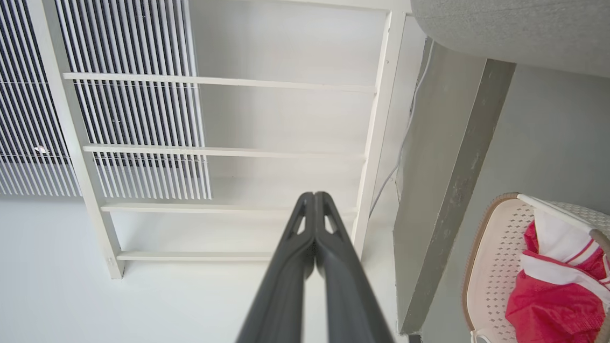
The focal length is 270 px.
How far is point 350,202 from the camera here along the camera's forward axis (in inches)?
43.82

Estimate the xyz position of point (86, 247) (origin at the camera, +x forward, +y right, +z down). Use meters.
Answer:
(0.978, -0.835, 0.291)

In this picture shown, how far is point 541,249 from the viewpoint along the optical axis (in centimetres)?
42.2

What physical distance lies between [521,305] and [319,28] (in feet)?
2.92

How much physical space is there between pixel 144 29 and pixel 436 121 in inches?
33.45

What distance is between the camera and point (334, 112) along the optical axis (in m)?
0.99

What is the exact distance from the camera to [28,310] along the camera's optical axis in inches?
34.65

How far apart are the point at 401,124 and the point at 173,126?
79.0 centimetres

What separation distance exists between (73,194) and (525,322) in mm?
1452

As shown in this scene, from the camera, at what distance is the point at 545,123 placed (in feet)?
1.60

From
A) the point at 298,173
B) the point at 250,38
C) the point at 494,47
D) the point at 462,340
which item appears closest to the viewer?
the point at 494,47

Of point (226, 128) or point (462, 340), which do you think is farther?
point (226, 128)

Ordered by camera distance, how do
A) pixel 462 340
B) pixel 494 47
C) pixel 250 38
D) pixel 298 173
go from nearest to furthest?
pixel 494 47, pixel 462 340, pixel 250 38, pixel 298 173

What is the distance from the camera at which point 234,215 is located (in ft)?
3.32

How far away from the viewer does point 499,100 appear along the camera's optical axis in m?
0.59

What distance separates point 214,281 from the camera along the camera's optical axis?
972 millimetres

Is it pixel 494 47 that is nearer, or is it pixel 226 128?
pixel 494 47

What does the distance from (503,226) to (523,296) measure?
0.12 m

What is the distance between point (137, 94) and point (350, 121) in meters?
0.71

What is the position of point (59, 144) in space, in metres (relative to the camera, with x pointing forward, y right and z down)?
(0.941, -0.901, -0.102)

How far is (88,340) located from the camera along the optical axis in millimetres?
864

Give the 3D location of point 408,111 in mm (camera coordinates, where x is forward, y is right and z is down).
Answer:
(952, 376, -216)
